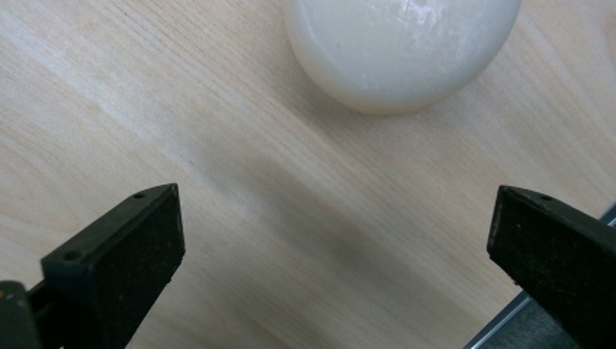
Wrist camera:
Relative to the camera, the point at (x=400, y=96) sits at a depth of 3.5 inches.
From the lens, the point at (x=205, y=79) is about 4.7 inches away.
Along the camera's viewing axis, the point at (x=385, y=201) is 5.2 inches out.
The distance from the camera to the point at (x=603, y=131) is 5.0 inches.
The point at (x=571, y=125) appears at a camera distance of 4.9 inches.
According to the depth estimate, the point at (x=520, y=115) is 4.9 inches from the camera.
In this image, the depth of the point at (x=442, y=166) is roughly 5.1 inches.
